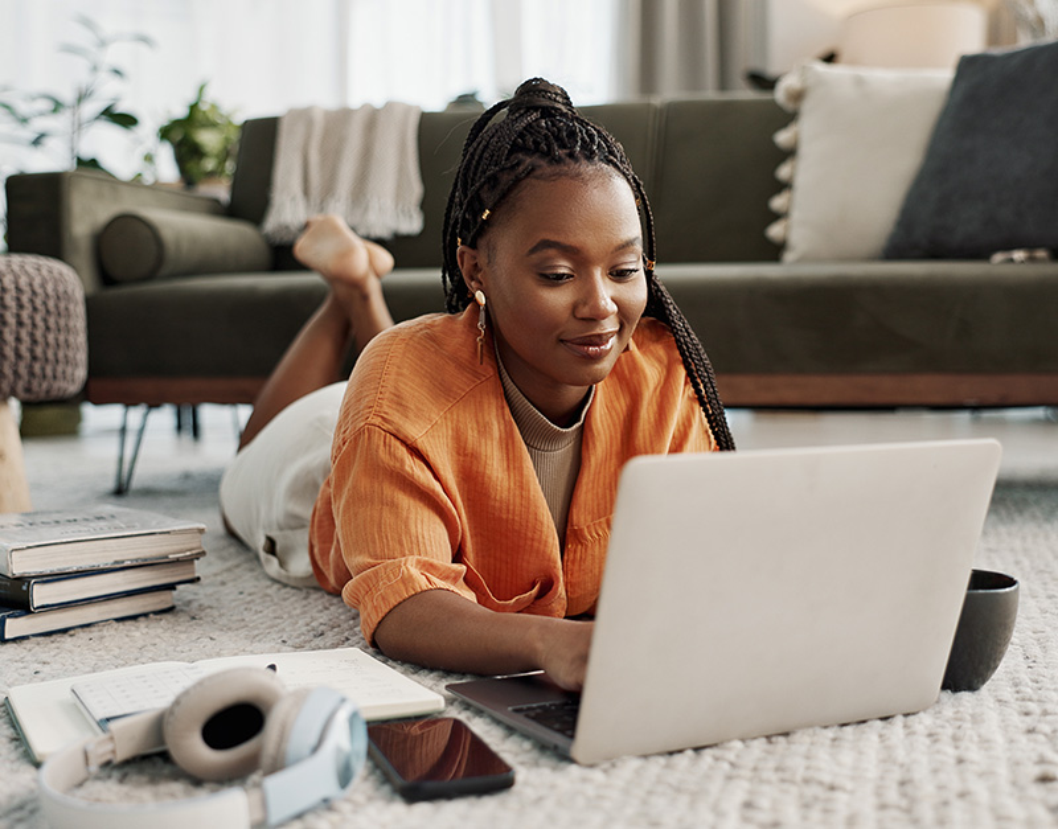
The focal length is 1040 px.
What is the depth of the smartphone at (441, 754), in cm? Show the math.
Edge pixels: (368, 726), (513, 783)
Real span parallel to the image plane: about 10.0 cm
Apparent span = sqrt((513 - 368)^2 + (783 - 726)^2) = 156 px
Distance = focal length * real span / apparent span = 1040 * 10.0 / 156 = 66.7 cm
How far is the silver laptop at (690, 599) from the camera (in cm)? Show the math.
Edge pixels: (447, 686), (954, 637)
Real span parallel to the image plane: about 32.6 cm
Apparent span = sqrt((954 - 447)^2 + (686 - 637)^2) = 509 px
Distance = focal length * real span / apparent span = 1040 * 32.6 / 509 = 66.6 cm
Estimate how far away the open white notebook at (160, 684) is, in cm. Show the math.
Edge pixels: (13, 722), (404, 675)
Real span parallel to the image plane: about 29.5 cm
Apparent span = sqrt((404 - 13)^2 + (722 - 675)^2) = 394 px
Distance = focal length * real span / apparent span = 1040 * 29.5 / 394 = 77.9 cm
